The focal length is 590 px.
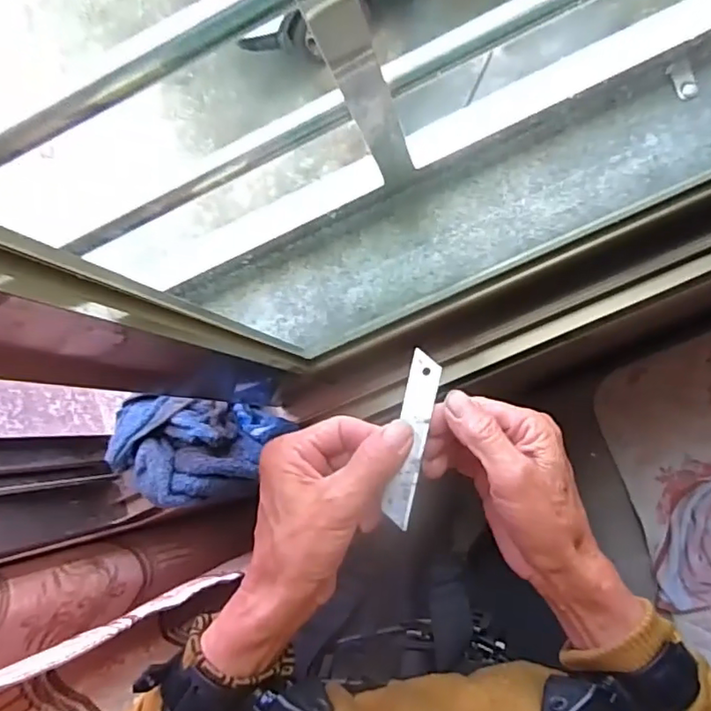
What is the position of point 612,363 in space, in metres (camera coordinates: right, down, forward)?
(0.456, 0.017, 1.006)

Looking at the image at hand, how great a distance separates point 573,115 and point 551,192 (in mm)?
72

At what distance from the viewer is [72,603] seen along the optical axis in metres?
0.50

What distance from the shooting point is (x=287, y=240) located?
24.18 inches

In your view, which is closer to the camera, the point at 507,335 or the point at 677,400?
the point at 507,335

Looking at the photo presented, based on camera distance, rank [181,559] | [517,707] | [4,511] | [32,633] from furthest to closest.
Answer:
[181,559] → [4,511] → [32,633] → [517,707]

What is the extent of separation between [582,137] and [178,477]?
1.539 ft

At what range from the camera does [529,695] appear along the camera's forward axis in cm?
31.2

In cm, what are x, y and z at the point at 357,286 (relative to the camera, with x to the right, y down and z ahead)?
(0.5, -6.2, 58.7)

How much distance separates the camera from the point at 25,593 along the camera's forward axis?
1.478 feet

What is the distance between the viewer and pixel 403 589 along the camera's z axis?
505 mm

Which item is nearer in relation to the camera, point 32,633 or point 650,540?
point 32,633

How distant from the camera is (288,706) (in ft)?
1.02

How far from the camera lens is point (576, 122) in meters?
0.56

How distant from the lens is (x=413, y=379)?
34.5 cm

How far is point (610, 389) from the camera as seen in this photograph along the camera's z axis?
3.032ft

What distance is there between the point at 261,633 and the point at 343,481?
9.5 centimetres

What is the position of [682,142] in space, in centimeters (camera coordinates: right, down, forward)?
(29.2, -18.6, 52.9)

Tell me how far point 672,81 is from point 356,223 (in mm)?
313

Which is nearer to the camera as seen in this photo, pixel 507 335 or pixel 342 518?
pixel 342 518

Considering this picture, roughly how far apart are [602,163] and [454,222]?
142mm

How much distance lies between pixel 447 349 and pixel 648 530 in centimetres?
58.5

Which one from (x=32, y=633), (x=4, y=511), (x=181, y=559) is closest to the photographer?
(x=32, y=633)
